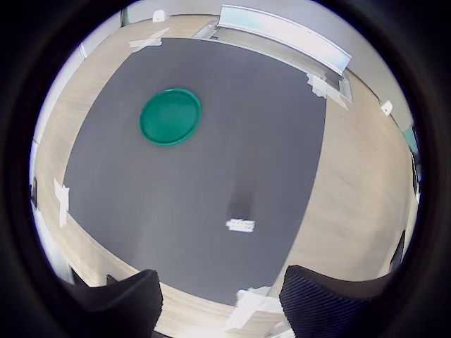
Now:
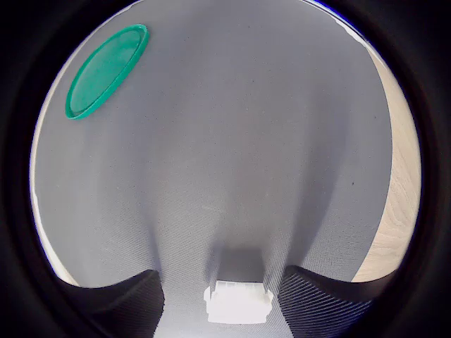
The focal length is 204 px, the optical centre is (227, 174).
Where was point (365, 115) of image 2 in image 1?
[295, 154]
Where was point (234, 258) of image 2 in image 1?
[237, 208]
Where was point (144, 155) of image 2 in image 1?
[206, 169]
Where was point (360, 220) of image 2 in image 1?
[291, 199]
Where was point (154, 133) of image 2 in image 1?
[210, 161]
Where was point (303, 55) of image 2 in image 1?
[267, 130]
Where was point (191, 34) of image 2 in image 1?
[221, 117]
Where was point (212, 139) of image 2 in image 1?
[231, 166]
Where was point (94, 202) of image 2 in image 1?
[174, 187]
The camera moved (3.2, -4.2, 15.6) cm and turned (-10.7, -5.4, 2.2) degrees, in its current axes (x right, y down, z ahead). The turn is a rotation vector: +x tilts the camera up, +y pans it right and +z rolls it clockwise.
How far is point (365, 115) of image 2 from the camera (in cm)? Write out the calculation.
Same point in image 1: (295, 154)
Lens distortion: too large to triangulate
Estimated depth ≈ 7.7 cm
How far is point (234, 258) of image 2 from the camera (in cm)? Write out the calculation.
Same point in image 1: (237, 208)
Lens distortion: too large to triangulate
Estimated depth ≈ 7.9 cm
